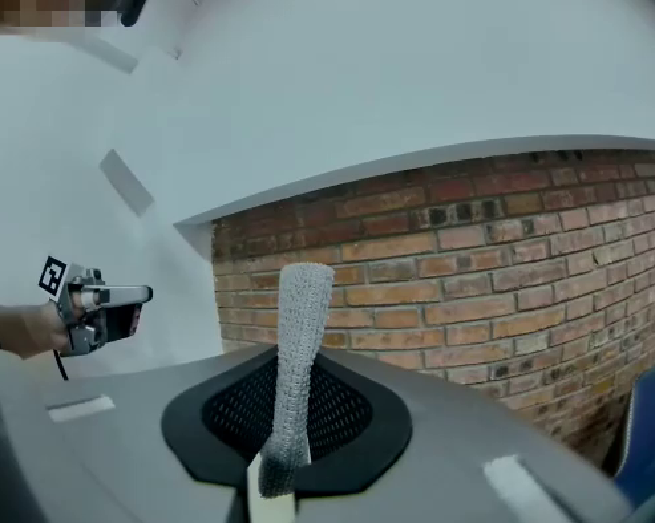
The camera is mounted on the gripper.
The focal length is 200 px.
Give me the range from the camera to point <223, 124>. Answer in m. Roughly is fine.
0.46 m
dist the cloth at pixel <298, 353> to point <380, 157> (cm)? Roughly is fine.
38 cm
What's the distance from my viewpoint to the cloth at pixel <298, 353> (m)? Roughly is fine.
0.08 m
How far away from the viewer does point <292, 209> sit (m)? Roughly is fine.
0.57 m
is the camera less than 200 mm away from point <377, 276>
No
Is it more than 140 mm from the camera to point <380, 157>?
Yes
